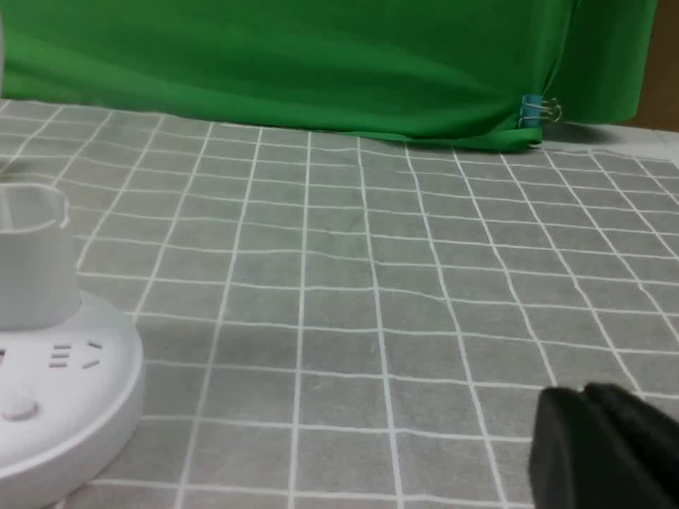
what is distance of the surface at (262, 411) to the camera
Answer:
Approximately 31.6 cm.
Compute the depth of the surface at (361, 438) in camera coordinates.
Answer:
Approximately 30.9 cm.
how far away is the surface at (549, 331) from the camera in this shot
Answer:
Approximately 39.9 cm.
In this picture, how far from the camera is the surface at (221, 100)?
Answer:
Approximately 61.5 cm.
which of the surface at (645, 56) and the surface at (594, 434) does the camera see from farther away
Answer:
The surface at (645, 56).
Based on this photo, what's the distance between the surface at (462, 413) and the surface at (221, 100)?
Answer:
Approximately 40.5 cm.
